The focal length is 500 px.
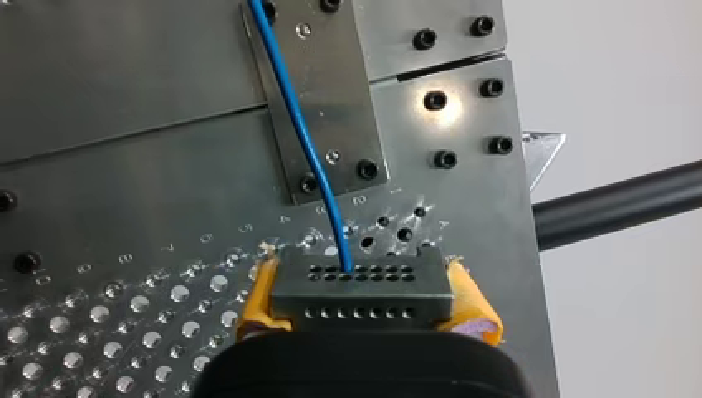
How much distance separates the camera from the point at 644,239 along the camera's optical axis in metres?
0.319

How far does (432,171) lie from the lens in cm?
25.9

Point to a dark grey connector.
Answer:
[365,287]

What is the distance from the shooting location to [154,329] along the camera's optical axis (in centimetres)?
25.5

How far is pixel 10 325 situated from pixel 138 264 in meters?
0.068

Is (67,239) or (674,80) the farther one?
(674,80)

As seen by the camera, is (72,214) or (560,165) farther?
(560,165)

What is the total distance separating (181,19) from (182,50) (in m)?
0.014

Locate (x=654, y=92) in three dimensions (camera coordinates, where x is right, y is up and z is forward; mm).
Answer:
(189, 75, 313)

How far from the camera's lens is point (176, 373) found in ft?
0.857

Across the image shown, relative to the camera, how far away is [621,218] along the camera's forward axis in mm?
312

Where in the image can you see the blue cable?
(297,125)

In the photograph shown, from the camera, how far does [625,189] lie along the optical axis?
12.44 inches

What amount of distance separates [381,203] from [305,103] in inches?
2.50

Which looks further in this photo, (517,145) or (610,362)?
(610,362)

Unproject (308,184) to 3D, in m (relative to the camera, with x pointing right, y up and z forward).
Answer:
(-0.022, 0.014, 0.246)

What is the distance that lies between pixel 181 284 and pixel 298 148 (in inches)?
3.58

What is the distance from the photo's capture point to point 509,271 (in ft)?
0.907

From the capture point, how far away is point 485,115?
25.7 cm
